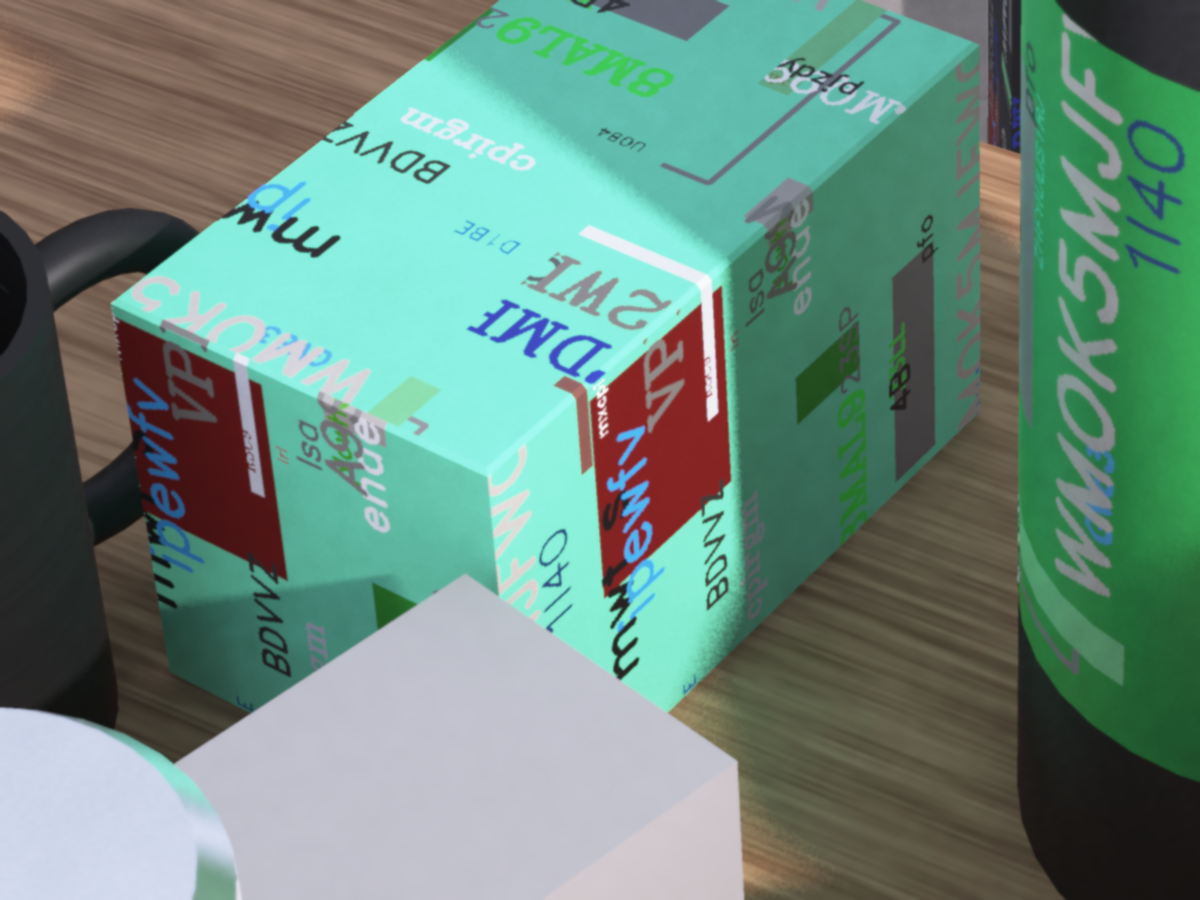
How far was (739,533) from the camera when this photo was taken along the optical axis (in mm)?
686

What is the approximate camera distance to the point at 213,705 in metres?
0.70

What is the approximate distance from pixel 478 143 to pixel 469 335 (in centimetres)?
4.6

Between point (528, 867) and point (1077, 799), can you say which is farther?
point (1077, 799)

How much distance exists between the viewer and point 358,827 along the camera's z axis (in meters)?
0.59

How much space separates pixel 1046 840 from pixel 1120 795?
0.03m

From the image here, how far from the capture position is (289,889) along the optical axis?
1.916ft

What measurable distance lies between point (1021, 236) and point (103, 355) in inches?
8.47

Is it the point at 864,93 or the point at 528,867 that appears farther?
the point at 864,93

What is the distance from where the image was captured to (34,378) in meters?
0.64

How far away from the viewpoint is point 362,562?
651 mm

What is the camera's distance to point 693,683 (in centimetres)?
69.2

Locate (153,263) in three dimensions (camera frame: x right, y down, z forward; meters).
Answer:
(-0.068, -0.028, 0.679)

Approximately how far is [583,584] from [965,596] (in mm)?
81

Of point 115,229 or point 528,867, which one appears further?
point 115,229

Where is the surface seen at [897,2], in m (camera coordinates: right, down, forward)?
(0.138, -0.207, 2.071)

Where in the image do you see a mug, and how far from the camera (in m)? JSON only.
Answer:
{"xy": [45, 466], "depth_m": 0.648}

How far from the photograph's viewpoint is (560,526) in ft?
2.10
